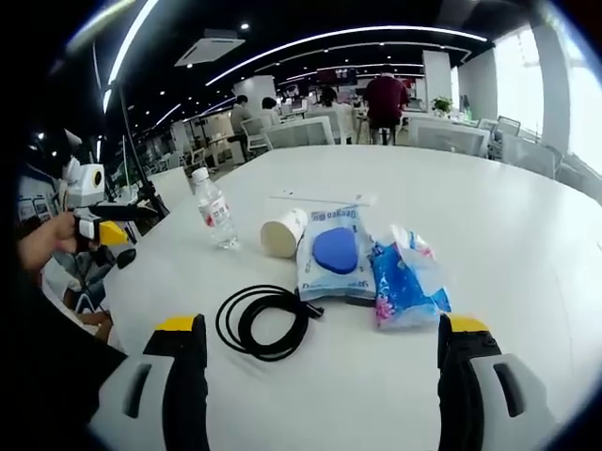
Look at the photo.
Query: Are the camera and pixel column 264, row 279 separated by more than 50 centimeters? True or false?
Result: False
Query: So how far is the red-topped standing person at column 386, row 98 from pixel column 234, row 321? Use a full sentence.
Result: The vector from the red-topped standing person at column 386, row 98 to pixel column 234, row 321 has a length of 265.0 centimeters.
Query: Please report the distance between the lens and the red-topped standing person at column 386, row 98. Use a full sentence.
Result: From the viewpoint of this photo, the red-topped standing person at column 386, row 98 is 197.5 centimeters away.
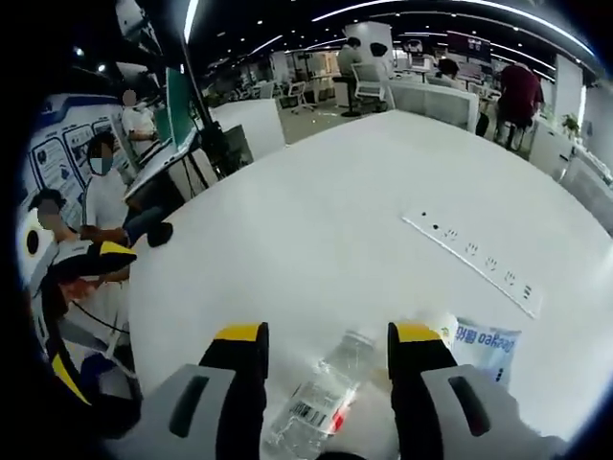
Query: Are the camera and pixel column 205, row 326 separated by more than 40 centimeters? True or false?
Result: False
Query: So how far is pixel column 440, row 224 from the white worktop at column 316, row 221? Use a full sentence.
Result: The vector from pixel column 440, row 224 to the white worktop at column 316, row 221 has a length of 27.3 centimeters.
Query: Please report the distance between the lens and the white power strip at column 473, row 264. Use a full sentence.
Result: From the viewpoint of this photo, the white power strip at column 473, row 264 is 28.8 centimeters away.
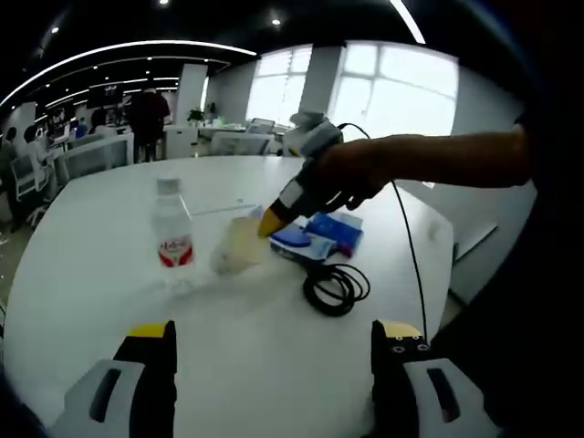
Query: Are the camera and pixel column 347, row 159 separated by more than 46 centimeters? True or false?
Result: False
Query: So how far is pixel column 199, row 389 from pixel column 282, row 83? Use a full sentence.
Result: The vector from pixel column 199, row 389 to pixel column 282, row 83 has a length of 462.1 centimeters.
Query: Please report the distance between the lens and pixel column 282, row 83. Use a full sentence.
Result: From the viewpoint of this photo, pixel column 282, row 83 is 329.1 centimeters away.
